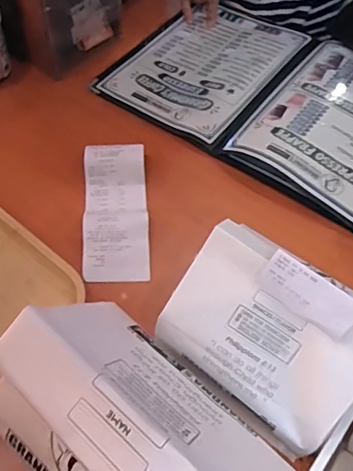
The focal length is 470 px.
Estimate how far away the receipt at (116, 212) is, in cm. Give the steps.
Opposite edges: (112, 144), (116, 282)
Physical span ≈ 17.3 cm
Span in the image = √((116 - 112)² + (282 - 144)²) = 138 px
Distance from the camera = focal length × physical span / span in the image = 470 × 17.3 / 138 = 58.9 cm
